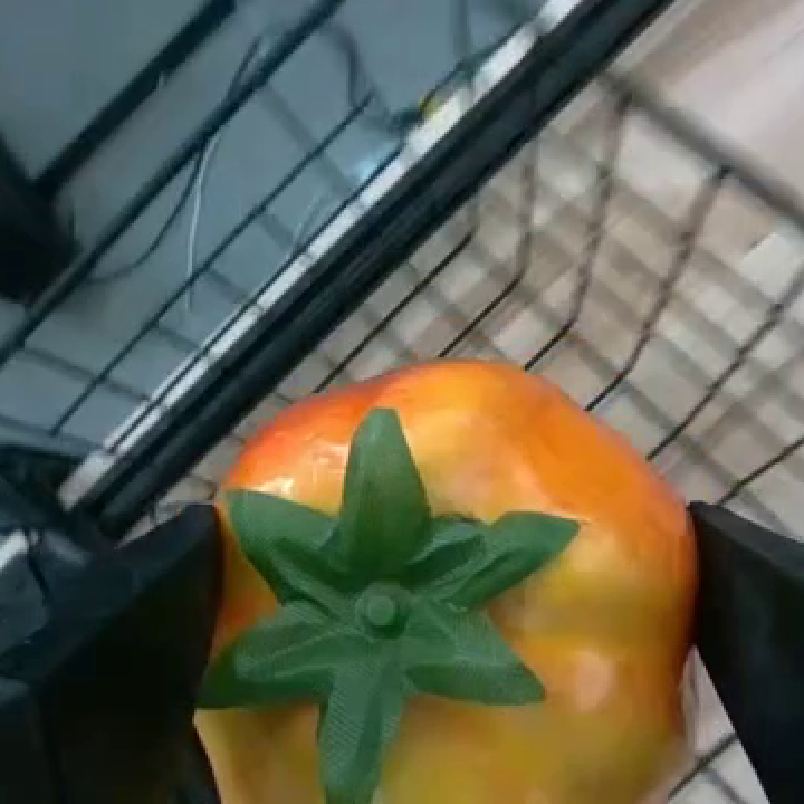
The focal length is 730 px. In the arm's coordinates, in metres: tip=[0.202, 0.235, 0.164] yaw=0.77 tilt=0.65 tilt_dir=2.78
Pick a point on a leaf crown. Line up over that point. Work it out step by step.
Leaf crown: pixel (378, 586)
Going straight down, the gripper lands at: (455, 534)
Gap right in the image ≈ -0.004 m
Gap up in the image ≈ -0.007 m
Image right, in the arm's axes = (cos(yaw), sin(yaw)) = (cos(0.77), sin(0.77)) = (0.718, 0.696)
Image up, in the arm's axes = (-sin(yaw), cos(yaw)) = (-0.696, 0.718)
Move = gap right × image right + gap up × image up = -0.004 × (0.718, 0.696) + (-0.007) × (-0.696, 0.718) = (0.002, -0.008) m
New position = tip + move = (0.202, 0.235) + (0.002, -0.008) = (0.204, 0.227) m
Distance to move = √(0.002² + (-0.008)²) = 0.008 m
Lined up before moving (within 0.02 m)? 0.008 < 0.02, so yes
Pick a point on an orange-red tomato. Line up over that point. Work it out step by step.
Orange-red tomato: pixel (436, 592)
Going straight down, the gripper lands at: (455, 534)
Gap right in the image ≈ 0.002 m
Gap up in the image ≈ -0.008 m
Image right, in the arm's axes = (cos(yaw), sin(yaw)) = (cos(0.77), sin(0.77)) = (0.718, 0.696)
Image up, in the arm's axes = (-sin(yaw), cos(yaw)) = (-0.696, 0.718)
Move = gap right × image right + gap up × image up = 0.002 × (0.718, 0.696) + (-0.008) × (-0.696, 0.718) = (0.007, -0.004) m
New position = tip + move = (0.202, 0.235) + (0.007, -0.004) = (0.209, 0.231) m
Distance to move = √(0.007² + (-0.004)²) = 0.008 m
Lined up before moving (within 0.02 m)? 0.008 < 0.02, so yes
